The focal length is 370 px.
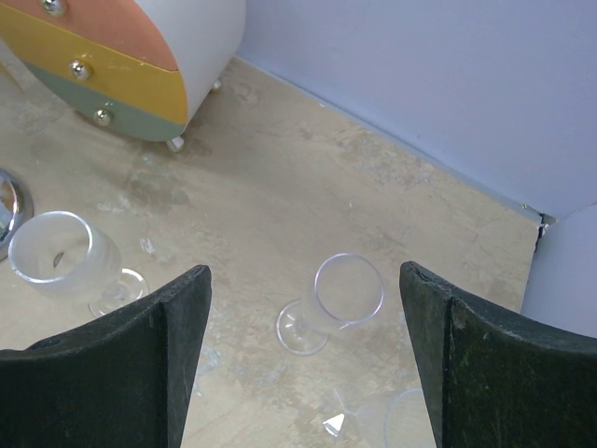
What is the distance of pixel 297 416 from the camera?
1.385 ft

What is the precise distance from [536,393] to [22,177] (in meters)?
0.59

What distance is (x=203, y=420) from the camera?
404 millimetres

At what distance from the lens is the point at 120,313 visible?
0.315ft

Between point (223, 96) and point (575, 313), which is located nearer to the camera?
point (575, 313)

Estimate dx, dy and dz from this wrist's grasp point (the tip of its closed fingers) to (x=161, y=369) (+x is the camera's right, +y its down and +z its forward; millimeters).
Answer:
(-38, 23, -49)

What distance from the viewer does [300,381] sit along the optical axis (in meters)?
0.44

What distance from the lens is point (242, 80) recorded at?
600 mm

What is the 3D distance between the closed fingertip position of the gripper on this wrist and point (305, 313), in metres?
0.33

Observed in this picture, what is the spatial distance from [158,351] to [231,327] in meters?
0.36

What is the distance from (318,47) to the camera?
557mm

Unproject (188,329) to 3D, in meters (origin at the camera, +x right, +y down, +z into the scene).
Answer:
(-0.039, 0.034, 0.123)

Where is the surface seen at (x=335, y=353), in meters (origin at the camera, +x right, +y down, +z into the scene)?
(0.038, 0.155, 0.457)

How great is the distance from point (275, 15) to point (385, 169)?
28.6 cm

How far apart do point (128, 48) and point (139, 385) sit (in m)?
0.37

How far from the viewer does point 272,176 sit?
0.54 metres

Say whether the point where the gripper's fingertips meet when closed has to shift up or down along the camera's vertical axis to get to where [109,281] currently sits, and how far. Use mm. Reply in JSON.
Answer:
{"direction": "down", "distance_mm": 30}

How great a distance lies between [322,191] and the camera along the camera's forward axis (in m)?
0.55

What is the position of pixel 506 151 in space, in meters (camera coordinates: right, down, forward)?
(0.309, -0.118, 0.557)

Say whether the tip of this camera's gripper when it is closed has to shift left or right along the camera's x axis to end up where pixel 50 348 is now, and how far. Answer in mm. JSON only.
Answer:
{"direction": "left", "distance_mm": 48}

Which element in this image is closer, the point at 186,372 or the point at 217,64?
the point at 186,372

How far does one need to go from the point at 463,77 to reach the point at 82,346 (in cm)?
54.6

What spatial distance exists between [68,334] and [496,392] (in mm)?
94

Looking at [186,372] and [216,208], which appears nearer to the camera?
[186,372]

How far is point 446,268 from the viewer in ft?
1.75

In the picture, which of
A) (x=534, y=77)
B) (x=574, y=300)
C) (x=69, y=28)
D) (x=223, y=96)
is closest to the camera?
(x=69, y=28)

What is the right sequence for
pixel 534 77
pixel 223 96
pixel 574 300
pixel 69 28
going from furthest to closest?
pixel 223 96, pixel 574 300, pixel 534 77, pixel 69 28
